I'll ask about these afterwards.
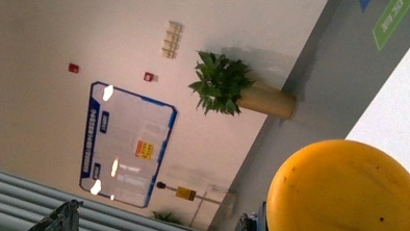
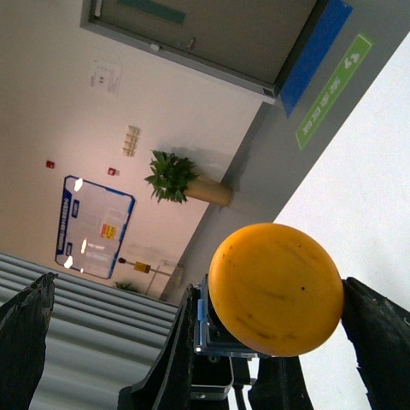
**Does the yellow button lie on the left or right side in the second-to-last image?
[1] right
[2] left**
[1]

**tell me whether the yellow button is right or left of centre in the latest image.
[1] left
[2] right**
[2]

